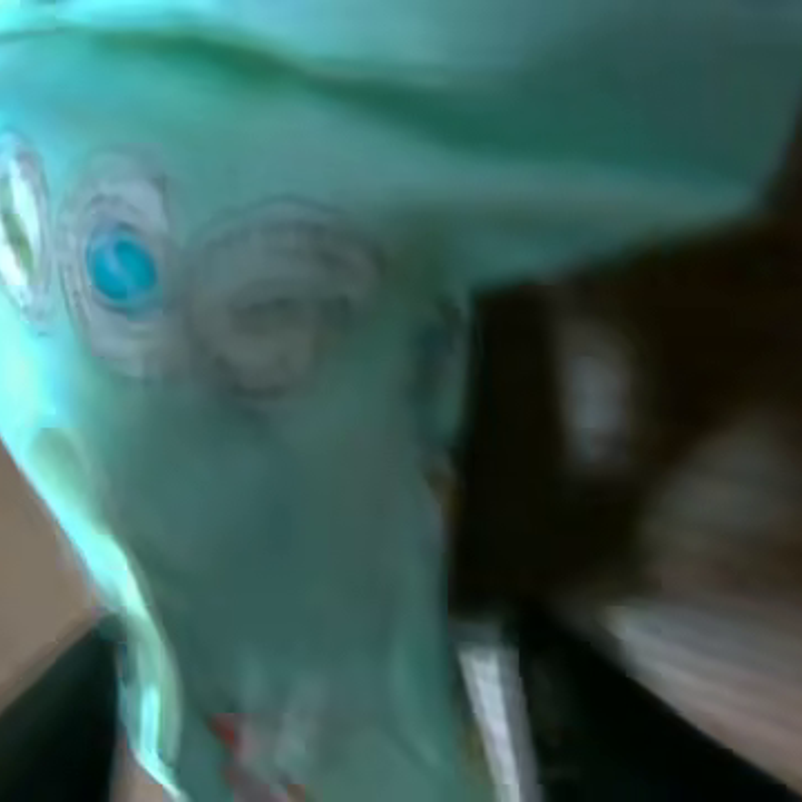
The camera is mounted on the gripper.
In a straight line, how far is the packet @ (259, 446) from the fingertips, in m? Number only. 0.035
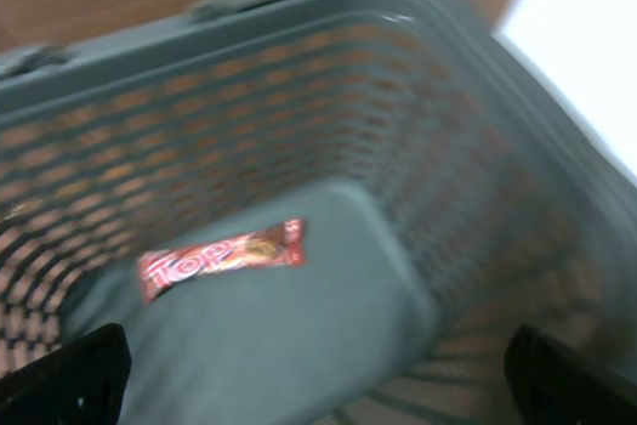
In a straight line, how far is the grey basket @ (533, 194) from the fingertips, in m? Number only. 0.212
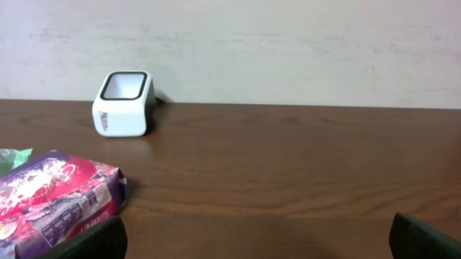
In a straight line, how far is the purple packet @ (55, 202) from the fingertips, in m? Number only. 0.250
